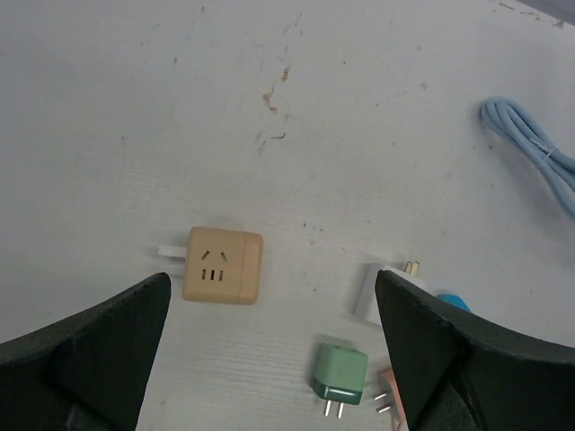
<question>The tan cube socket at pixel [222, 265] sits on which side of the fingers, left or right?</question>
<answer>left</answer>
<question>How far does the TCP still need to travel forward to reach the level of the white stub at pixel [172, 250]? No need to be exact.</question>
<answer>4 inches</answer>
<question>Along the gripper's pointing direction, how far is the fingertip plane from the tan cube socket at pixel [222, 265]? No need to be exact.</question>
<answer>3 inches</answer>
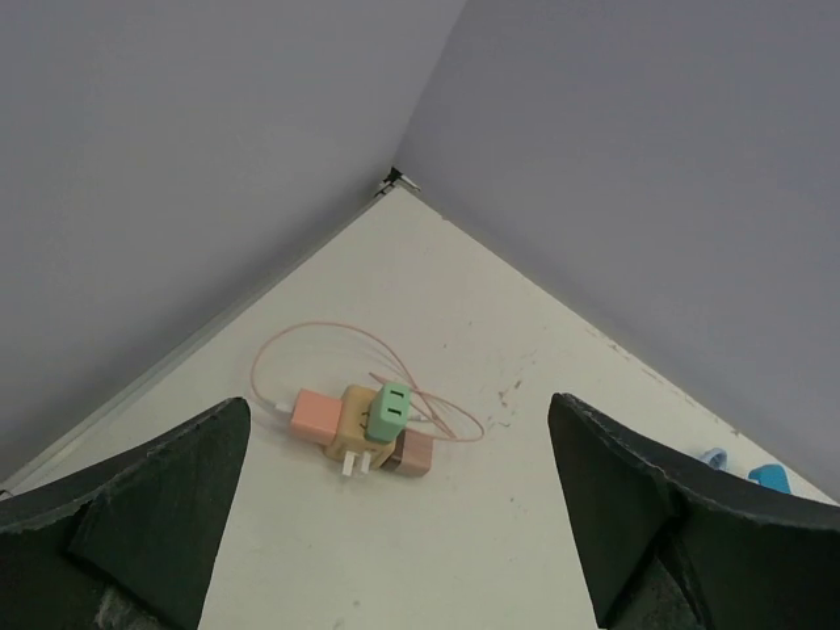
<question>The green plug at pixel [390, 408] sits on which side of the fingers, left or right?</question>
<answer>left</answer>
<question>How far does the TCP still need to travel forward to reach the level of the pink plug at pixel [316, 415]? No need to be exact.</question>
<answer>7 inches</answer>
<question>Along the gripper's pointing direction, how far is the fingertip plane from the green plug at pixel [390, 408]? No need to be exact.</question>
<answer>6 inches</answer>
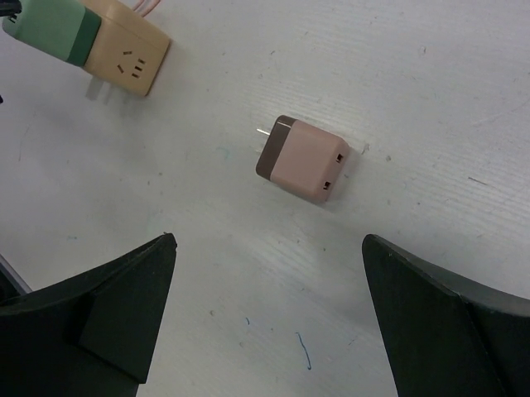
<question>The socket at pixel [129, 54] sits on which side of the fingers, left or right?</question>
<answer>left</answer>
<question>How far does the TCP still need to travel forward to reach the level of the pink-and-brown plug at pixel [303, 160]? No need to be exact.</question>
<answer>2 inches</answer>
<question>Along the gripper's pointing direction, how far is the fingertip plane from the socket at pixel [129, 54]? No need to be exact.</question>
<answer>7 inches</answer>
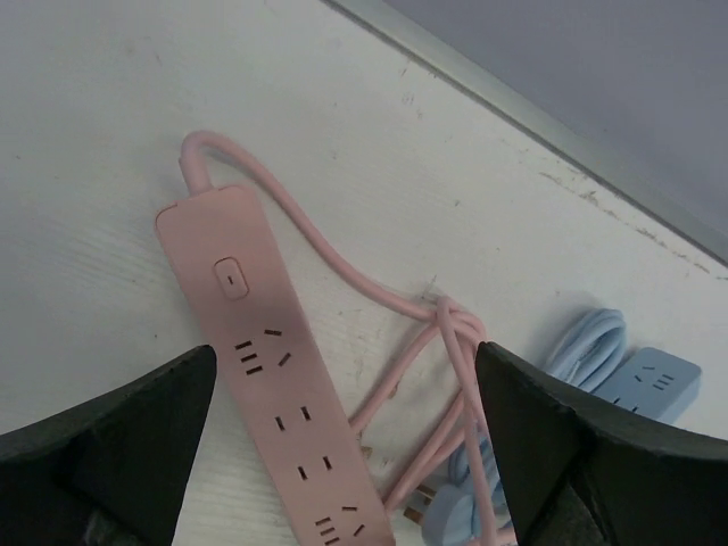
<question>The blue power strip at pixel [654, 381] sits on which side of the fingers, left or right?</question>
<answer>right</answer>
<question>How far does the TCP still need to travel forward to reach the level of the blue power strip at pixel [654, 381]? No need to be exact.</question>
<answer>3 inches</answer>
